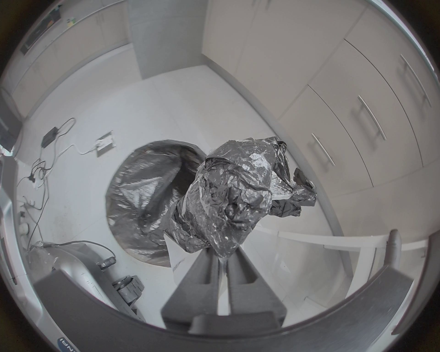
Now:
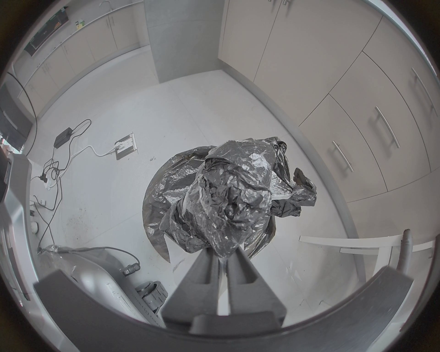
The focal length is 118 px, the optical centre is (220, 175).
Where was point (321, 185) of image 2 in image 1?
hidden
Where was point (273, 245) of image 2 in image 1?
[249, 241]
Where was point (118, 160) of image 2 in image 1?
[98, 157]
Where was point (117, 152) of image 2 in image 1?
[97, 149]
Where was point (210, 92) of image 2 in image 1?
[190, 87]
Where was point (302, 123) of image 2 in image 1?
[282, 116]
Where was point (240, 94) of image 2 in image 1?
[222, 89]
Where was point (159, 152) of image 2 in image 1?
[136, 148]
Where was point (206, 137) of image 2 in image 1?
[183, 133]
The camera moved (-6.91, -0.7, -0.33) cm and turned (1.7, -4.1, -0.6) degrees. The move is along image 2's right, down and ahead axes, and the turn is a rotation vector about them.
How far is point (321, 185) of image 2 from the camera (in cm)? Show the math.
Same point in image 1: hidden, so can't triangulate
Depth by eye ≈ 53.8 cm
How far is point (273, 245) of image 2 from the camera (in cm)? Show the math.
Same point in image 1: (249, 241)
Lens distortion: too large to triangulate
Depth by eye ≈ 42.2 cm
